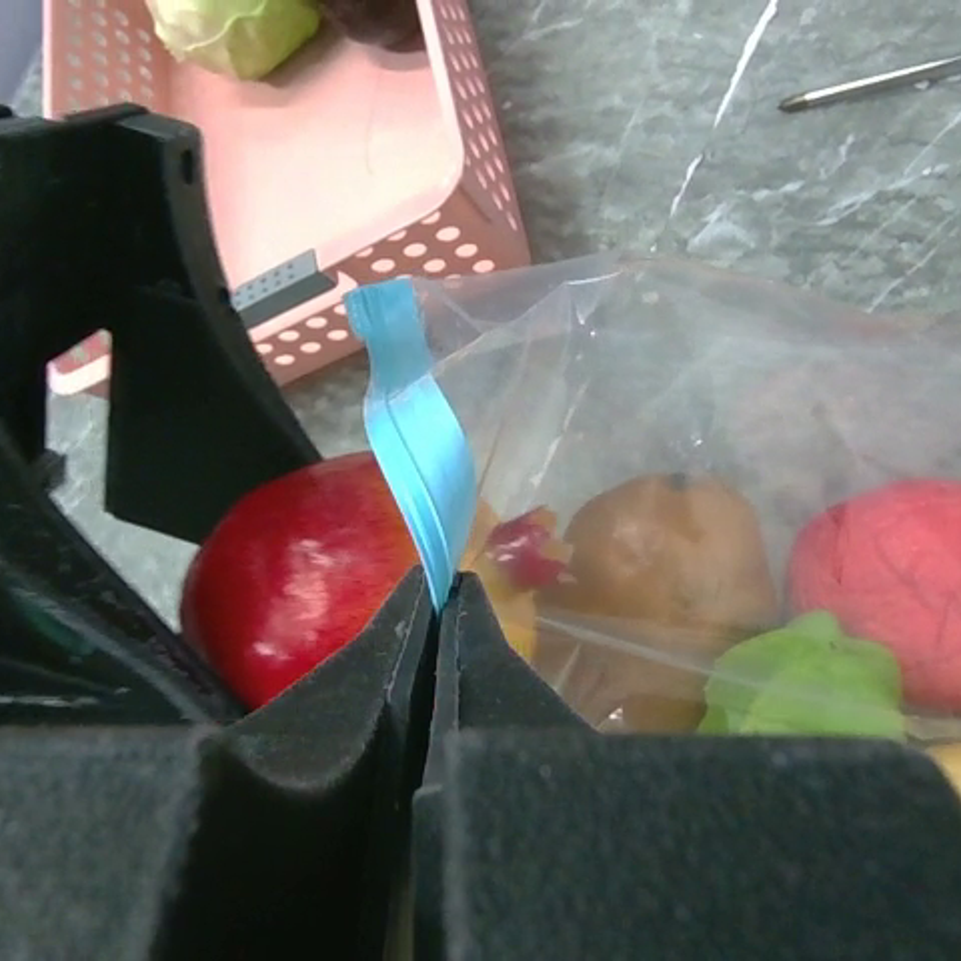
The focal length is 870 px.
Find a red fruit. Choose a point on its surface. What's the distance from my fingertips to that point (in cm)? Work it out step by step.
Where the fingertips would meet: pixel (442, 586), depth ≈ 14.9 cm
Red fruit: pixel (905, 559), depth ≈ 22.4 cm
Ahead = object depth - fingertip depth = 22.4 - 14.9 = 7.5 cm
Right of the fingertips ≈ 11.7 cm
Down from the fingertips ≈ 0.3 cm
Total distance = √(ahead² + right² + down²) = √(7.5² + 11.7² + 0.3²) = 13.9 cm
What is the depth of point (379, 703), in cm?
8.6
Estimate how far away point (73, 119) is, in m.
0.171
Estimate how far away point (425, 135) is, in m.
0.414
